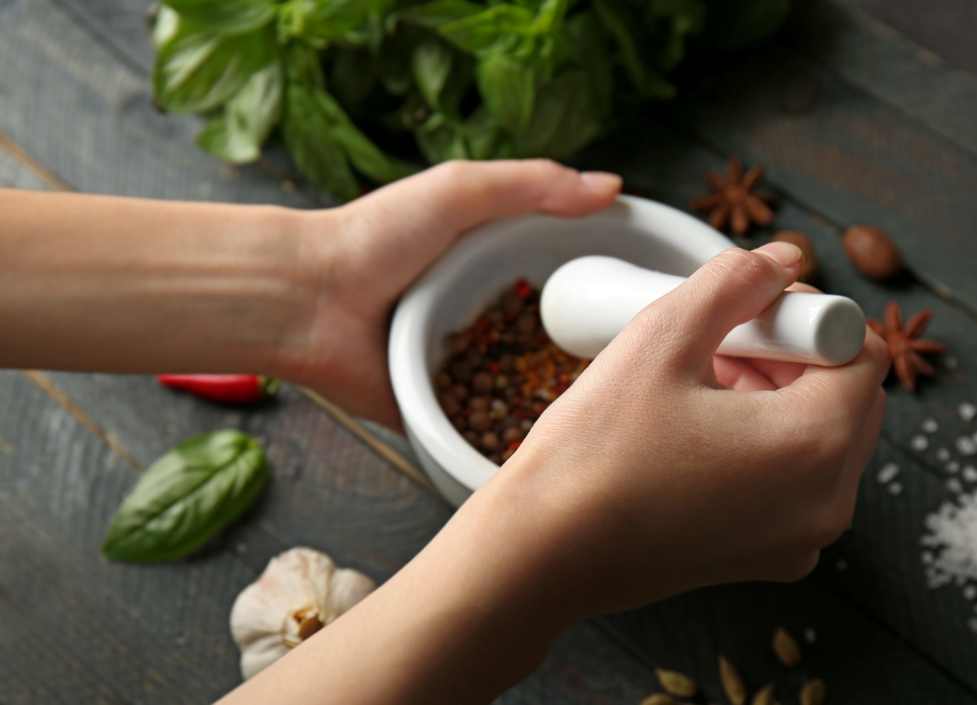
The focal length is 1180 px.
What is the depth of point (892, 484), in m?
0.440
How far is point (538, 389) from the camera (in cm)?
43.0
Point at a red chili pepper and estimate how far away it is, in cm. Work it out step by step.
Location: (223, 386)
Edges: (156, 380), (276, 389)
Apparent size = sqrt((276 - 156)^2 + (389 - 380)^2) = 120 px
True size: about 4.8 cm
Depth = focal length * true size / apparent size = 1180 * 4.8 / 120 = 47.2 cm
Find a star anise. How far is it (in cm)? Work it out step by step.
Location: (907, 343)
Edges: (891, 301), (914, 390)
Apparent size = sqrt((914 - 891)^2 + (390 - 301)^2) = 92 px
True size: about 3.5 cm
Depth = focal length * true size / apparent size = 1180 * 3.5 / 92 = 44.9 cm
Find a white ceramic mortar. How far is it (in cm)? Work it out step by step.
Location: (489, 281)
Edges: (399, 401), (654, 201)
Apparent size = sqrt((654 - 399)^2 + (401 - 201)^2) = 324 px
True size: about 11.2 cm
Depth = focal length * true size / apparent size = 1180 * 11.2 / 324 = 40.8 cm
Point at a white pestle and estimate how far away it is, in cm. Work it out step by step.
Location: (633, 288)
Edges: (542, 296), (862, 334)
Apparent size = sqrt((862 - 542)^2 + (334 - 296)^2) = 322 px
True size: about 10.0 cm
Depth = focal length * true size / apparent size = 1180 * 10.0 / 322 = 36.6 cm
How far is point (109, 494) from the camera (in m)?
0.466
